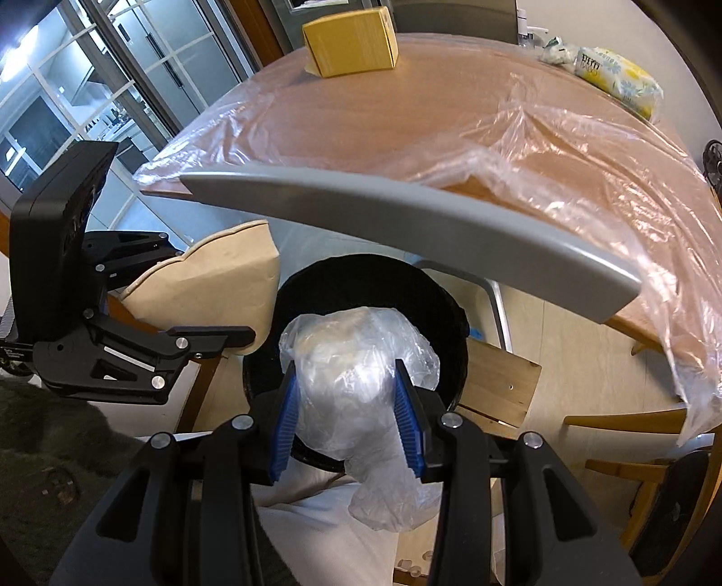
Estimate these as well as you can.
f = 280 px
1. Where along the depth axis is the point at (499,116), counting from the camera? [mm] Roughly is fine.
141 mm.
2. Which is further into the scene, the point at (506,404) or the point at (407,179)?
The point at (506,404).
3. Give me the depth of the point at (308,304). [mm] Roughly is fine.
345 mm.
4. Depth difference? the point at (467,283) vs. the point at (326,93). [mm] Roughly is fine.
697 mm.
